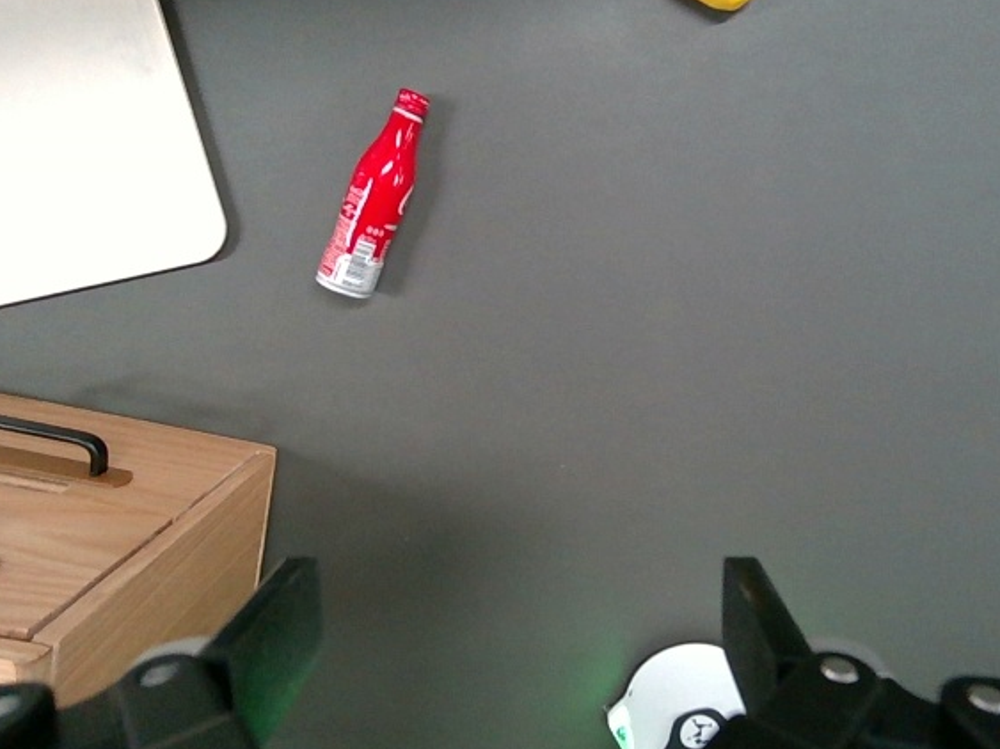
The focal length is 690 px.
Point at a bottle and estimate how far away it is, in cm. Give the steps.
Position in the image: (375, 197)
Endpoints: (341, 293), (416, 92)
Size in pixels = √((416 - 341)² + (293 - 92)²) = 215 px
Physical size ≈ 19.1 cm
Depth = focal length · physical size / size in pixels = 690 · 19.1 / 215 = 61.3 cm
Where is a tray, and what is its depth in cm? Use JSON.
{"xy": [70, 123], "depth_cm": 61.3}
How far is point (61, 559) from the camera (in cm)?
44.6
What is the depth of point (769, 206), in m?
0.646
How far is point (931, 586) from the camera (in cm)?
72.6
